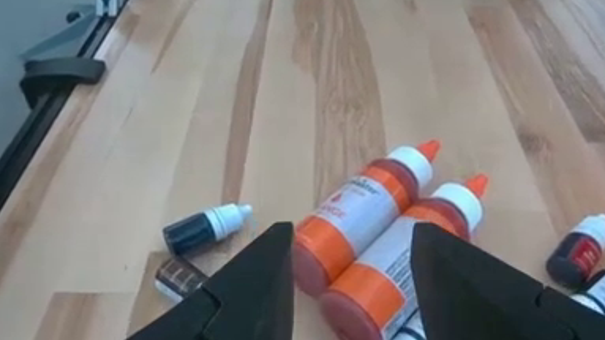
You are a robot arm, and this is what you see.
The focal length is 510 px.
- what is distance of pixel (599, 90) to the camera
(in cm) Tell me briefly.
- Estimated at 37.2 centimetres.
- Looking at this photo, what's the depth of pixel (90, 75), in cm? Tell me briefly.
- I'd say 39.4 centimetres.
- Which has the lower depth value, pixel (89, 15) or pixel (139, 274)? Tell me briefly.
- I'd say pixel (139, 274).
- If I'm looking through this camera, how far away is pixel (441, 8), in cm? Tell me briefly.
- That's 46.8 centimetres.
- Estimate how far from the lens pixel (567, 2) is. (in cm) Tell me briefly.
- About 47.1 centimetres from the camera.
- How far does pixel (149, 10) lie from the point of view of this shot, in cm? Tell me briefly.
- Its depth is about 48.3 centimetres.
